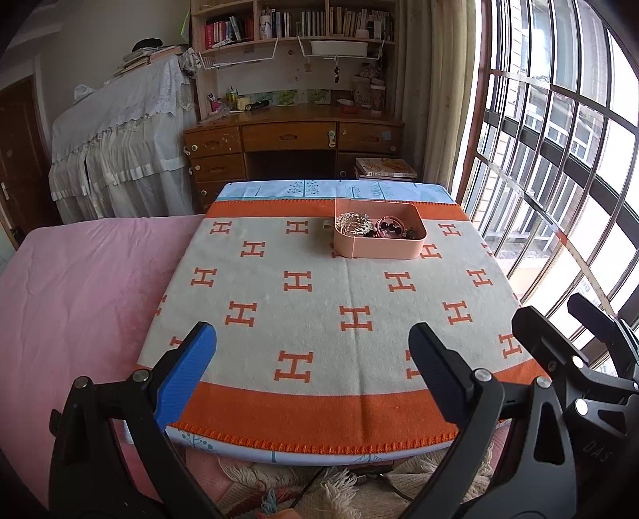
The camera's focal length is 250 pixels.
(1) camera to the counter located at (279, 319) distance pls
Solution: roughly 35.7 cm
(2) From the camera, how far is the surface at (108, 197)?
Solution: roughly 119.7 cm
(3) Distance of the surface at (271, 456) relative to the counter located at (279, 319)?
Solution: roughly 20.2 cm
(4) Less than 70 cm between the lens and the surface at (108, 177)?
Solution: no
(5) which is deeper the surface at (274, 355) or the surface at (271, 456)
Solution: the surface at (274, 355)
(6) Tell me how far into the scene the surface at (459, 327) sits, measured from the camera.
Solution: roughly 32.7 cm
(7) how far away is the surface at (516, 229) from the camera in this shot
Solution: roughly 133.1 cm
